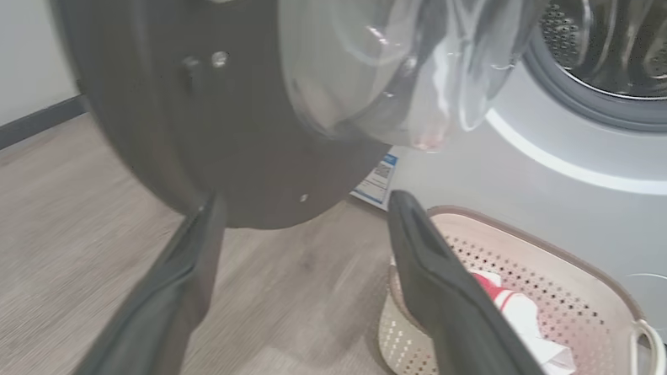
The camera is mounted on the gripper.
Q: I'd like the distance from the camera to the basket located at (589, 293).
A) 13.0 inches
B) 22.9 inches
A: B
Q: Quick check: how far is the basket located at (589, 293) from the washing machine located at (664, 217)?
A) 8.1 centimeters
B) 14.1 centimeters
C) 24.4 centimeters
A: B
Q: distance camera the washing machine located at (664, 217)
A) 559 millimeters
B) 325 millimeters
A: A
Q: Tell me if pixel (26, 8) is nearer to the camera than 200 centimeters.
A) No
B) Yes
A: B
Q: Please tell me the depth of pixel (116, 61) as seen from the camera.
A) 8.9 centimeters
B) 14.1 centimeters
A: B
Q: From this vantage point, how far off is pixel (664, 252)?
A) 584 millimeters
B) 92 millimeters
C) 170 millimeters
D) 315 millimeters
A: A
